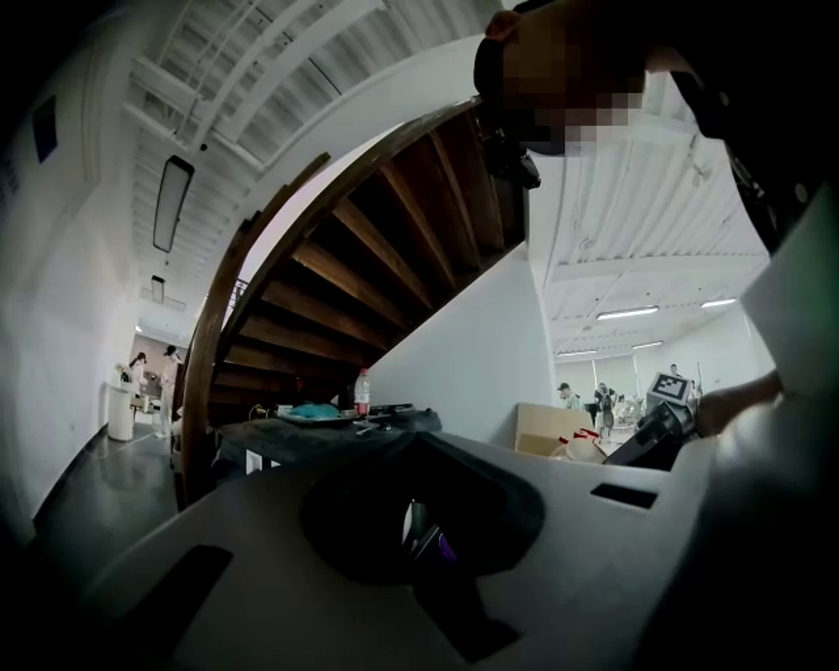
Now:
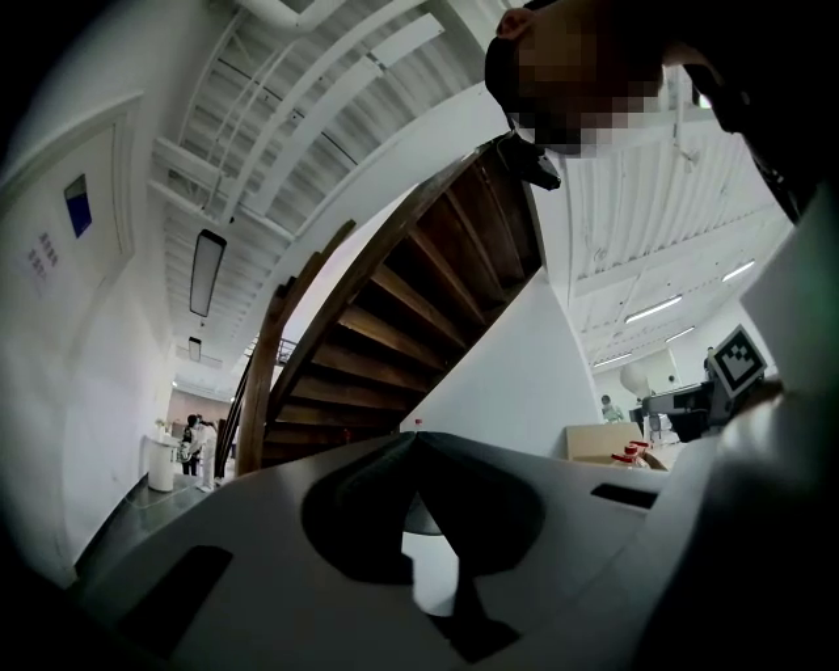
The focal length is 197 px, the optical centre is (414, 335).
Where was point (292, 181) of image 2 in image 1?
[270, 107]
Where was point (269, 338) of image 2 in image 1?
[225, 275]
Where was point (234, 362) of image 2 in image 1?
[197, 305]
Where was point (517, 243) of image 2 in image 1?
[502, 210]
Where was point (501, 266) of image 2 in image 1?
[481, 230]
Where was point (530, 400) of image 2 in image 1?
[487, 371]
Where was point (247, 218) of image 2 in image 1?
[218, 145]
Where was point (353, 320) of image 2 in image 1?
[309, 257]
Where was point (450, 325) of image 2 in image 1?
[417, 282]
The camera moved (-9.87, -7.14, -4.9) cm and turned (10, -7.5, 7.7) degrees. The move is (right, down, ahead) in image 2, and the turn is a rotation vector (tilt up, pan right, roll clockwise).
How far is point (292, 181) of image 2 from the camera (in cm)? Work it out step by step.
Match in image 1: (270, 107)
Lens distortion: too large to triangulate
Estimated depth ≈ 93.5 cm
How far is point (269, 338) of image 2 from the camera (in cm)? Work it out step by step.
Match in image 1: (225, 275)
Lens distortion: too large to triangulate
Estimated depth ≈ 123.0 cm
